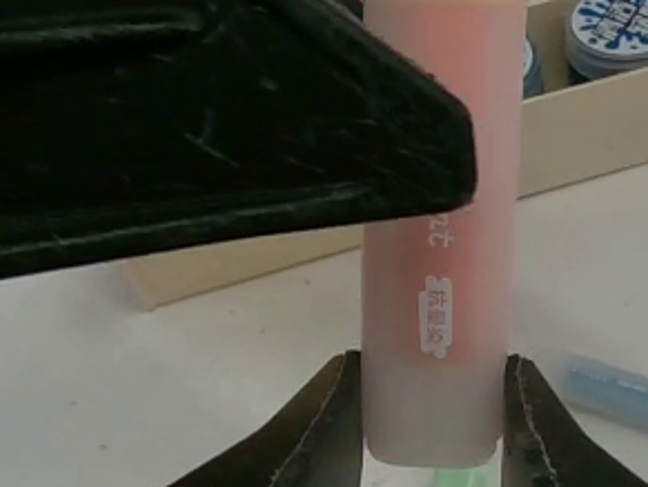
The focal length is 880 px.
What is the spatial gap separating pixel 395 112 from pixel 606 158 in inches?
15.25

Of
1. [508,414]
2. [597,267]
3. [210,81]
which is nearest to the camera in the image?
[210,81]

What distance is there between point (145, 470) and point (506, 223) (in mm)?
343

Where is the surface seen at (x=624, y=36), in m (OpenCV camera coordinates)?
(0.152, -0.105, 0.428)

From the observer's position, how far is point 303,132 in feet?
0.326

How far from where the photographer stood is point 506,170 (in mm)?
129

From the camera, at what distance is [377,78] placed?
0.098 m

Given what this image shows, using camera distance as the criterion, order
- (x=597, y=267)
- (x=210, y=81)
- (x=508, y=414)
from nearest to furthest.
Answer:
(x=210, y=81) < (x=508, y=414) < (x=597, y=267)

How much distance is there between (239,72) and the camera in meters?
0.097

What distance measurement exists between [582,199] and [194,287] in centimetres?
21.6

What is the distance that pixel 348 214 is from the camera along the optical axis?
3.98 inches

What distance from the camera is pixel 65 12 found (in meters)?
0.095

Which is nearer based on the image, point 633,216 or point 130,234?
point 130,234

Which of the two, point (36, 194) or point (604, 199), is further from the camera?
point (604, 199)

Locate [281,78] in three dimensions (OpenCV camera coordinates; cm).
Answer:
(-0.4, -1.8, 9.8)

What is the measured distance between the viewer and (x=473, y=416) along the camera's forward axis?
0.444 feet

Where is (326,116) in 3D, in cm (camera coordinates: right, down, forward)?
(0.1, -1.4, 9.9)

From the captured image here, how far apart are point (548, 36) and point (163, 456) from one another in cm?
29.9

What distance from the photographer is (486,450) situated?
139 mm

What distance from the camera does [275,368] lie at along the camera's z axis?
1.480ft

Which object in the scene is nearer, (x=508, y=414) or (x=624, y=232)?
(x=508, y=414)

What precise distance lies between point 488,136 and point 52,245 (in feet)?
0.201

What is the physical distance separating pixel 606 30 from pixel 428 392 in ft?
1.159
